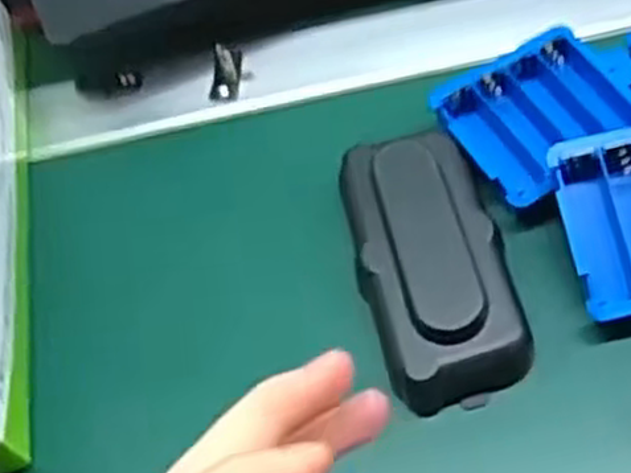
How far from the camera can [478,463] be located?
342 mm

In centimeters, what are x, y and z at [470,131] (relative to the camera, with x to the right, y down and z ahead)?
(6.1, -4.1, 37.3)

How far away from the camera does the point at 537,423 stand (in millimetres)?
338

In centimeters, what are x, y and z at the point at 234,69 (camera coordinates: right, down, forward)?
(-3.5, -7.4, 43.3)

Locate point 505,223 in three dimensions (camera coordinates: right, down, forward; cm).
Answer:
(7.3, -0.5, 36.6)

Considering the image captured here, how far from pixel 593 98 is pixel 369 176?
9.6 cm

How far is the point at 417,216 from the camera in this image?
34.5 cm

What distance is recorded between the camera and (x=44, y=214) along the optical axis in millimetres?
417

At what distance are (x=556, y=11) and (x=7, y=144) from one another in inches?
10.27

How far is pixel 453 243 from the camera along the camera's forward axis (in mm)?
337

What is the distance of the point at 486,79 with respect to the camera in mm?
384

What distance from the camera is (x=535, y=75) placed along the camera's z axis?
1.259 feet

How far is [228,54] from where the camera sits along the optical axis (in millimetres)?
434

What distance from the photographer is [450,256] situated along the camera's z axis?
0.33 meters
